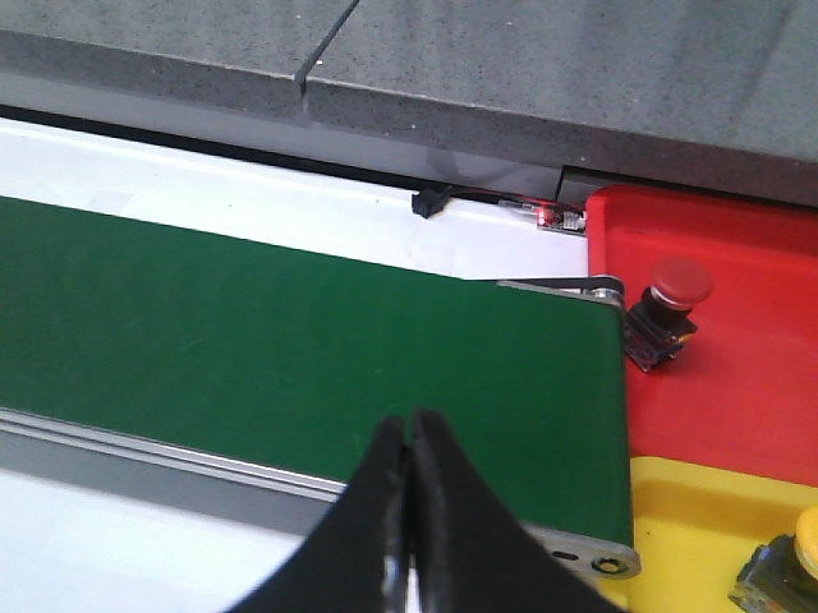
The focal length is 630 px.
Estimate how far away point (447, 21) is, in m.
0.595
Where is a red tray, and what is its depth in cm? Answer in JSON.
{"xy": [748, 385], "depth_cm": 43.3}
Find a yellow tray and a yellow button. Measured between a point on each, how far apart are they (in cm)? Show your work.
Yellow tray: at (703, 524), depth ≈ 35.8 cm
Yellow button: at (804, 540), depth ≈ 28.4 cm
Gap across the image ≈ 2.2 cm
Depth gap = 35.8 - 28.4 = 7.4 cm
Straight-line distance = √(gap across the image² + depth gap²) = √(2.2² + 7.4²) = 7.7 cm
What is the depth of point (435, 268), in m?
0.497
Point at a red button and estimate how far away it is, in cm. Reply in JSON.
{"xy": [678, 285], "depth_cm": 38.9}
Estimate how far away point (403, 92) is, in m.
0.495
